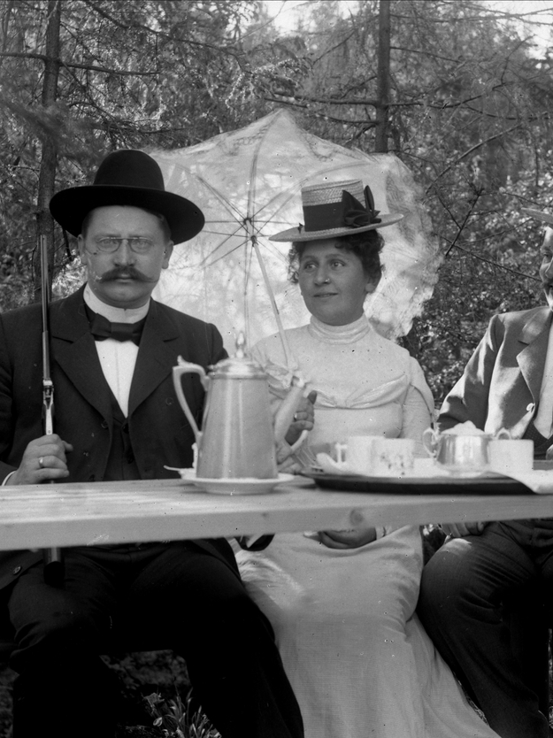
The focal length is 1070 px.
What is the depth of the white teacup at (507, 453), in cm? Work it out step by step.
Opposite edges: (487, 450), (533, 450)
Real span ≈ 10.8 cm
Span in pixels = 533 − 487 = 46 px
Depth = focal length × real span ÷ span in pixels = 1070 × 10.8 ÷ 46 = 251.2 cm
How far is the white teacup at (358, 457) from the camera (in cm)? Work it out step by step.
Opposite edges: (337, 466), (383, 436)
Real span ≈ 13.1 cm
Span in pixels = √((383 − 337)² + (466 − 436)²) = 55 px
Depth = focal length × real span ÷ span in pixels = 1070 × 13.1 ÷ 55 = 254.9 cm
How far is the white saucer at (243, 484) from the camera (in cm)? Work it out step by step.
Opposite edges: (179, 474), (293, 479)
Real span ≈ 24.2 cm
Span in pixels = √((293 − 179)² + (479 − 474)²) = 114 px
Depth = focal length × real span ÷ span in pixels = 1070 × 24.2 ÷ 114 = 227.1 cm
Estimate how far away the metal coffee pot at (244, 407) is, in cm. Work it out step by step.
Opposite edges: (241, 335), (240, 479)
Real span ≈ 31.3 cm
Span in pixels = √((241 − 240)² + (479 − 335)²) = 144 px
Depth = focal length × real span ÷ span in pixels = 1070 × 31.3 ÷ 144 = 232.6 cm
